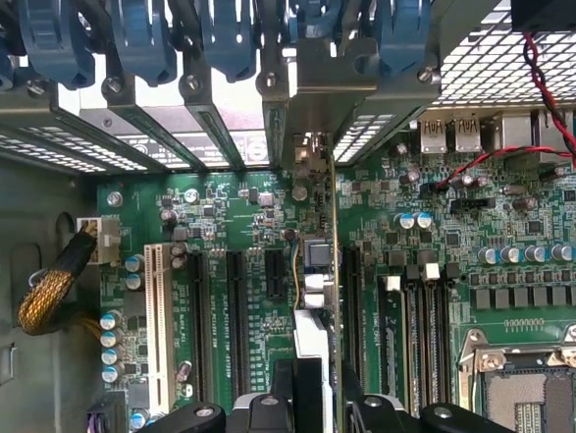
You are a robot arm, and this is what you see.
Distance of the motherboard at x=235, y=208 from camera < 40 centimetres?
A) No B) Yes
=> B) Yes
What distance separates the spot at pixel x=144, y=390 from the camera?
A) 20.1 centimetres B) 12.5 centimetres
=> A) 20.1 centimetres
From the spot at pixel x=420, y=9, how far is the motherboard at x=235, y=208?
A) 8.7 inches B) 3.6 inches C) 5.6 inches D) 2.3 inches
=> C) 5.6 inches
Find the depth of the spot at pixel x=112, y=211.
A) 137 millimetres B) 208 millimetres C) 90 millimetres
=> B) 208 millimetres
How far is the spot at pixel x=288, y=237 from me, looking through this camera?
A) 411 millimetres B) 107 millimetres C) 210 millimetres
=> C) 210 millimetres
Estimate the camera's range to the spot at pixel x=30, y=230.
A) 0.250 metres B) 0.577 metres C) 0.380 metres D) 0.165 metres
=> D) 0.165 metres
